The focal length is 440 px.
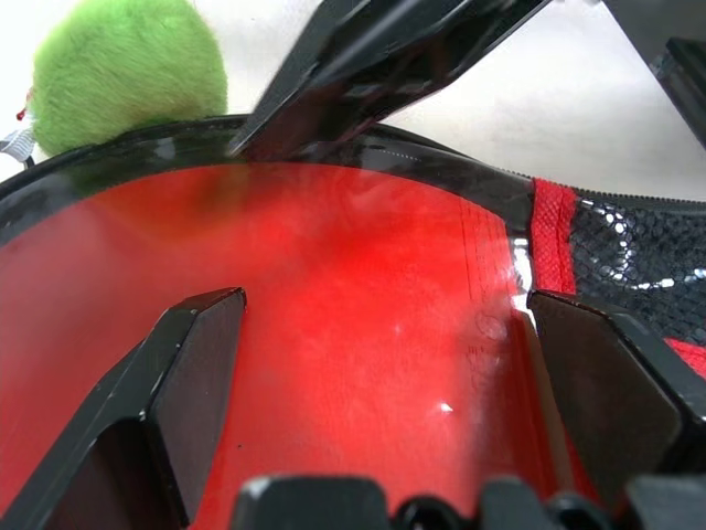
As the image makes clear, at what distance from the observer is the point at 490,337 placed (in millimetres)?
105

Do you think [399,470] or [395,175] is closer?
[399,470]

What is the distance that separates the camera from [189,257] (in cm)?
11.3

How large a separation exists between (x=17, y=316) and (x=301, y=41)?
8.9cm

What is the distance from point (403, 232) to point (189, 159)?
0.214 feet

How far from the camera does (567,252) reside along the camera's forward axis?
11.8cm

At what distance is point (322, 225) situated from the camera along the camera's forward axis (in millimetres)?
121

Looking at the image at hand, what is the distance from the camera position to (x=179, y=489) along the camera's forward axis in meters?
0.064

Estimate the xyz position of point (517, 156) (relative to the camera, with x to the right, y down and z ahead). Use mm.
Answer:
(66, -45, 176)

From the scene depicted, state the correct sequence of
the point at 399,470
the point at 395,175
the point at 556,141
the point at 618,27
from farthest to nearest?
the point at 618,27
the point at 556,141
the point at 395,175
the point at 399,470

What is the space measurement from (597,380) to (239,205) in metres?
0.095

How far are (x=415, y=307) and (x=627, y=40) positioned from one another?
24.0cm

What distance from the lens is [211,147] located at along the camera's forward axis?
0.129 meters

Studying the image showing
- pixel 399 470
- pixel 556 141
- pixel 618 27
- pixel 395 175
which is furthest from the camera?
pixel 618 27

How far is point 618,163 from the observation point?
0.584 feet

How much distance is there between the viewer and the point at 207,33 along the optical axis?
122 mm

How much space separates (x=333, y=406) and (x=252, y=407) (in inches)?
0.70

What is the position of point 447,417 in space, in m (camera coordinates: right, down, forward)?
(0.021, 0.034, 0.098)

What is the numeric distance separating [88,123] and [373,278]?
9.3 centimetres

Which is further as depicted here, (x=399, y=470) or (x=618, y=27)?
(x=618, y=27)

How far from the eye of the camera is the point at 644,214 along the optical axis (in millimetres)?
117

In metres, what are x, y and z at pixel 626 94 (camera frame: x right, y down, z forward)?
(0.133, -0.085, 0.211)

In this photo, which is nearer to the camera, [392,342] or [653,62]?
[392,342]
